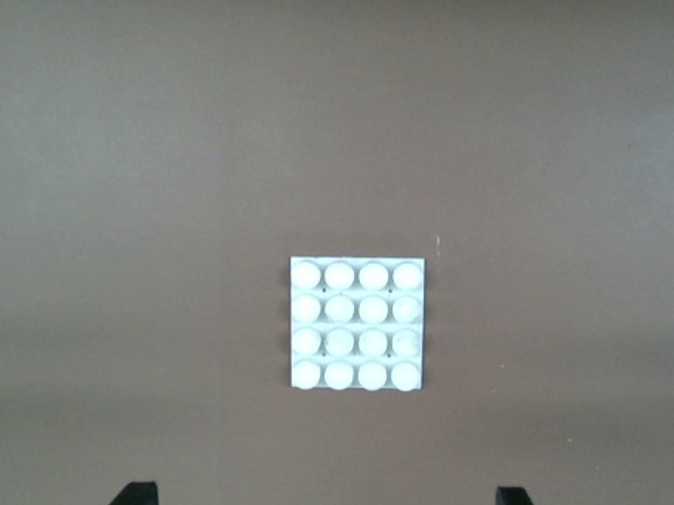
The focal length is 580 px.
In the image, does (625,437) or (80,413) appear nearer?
(625,437)

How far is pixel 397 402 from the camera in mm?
554

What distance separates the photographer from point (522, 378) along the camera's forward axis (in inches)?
21.35

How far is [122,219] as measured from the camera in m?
0.563

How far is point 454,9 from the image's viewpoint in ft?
1.722

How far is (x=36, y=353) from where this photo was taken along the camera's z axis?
1.898 feet

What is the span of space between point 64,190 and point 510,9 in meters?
0.448

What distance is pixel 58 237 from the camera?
56.9cm

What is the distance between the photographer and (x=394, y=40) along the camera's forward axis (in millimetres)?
531

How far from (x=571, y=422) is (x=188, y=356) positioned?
0.382 meters

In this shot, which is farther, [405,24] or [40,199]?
[40,199]

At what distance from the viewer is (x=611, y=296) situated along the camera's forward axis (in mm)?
530

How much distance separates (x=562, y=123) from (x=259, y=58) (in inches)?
11.19

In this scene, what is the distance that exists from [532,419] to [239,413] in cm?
29.0

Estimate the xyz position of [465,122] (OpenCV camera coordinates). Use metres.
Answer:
(0.119, -0.120, 0.531)

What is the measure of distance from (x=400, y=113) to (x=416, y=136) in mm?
26

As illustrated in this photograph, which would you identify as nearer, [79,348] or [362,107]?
[362,107]

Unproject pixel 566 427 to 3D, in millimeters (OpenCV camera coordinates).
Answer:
(226, 172, 541)

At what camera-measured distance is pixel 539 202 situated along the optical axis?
530 millimetres

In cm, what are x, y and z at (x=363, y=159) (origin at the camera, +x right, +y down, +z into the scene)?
(2.5, -8.6, 54.1)

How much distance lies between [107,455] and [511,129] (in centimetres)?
51.0
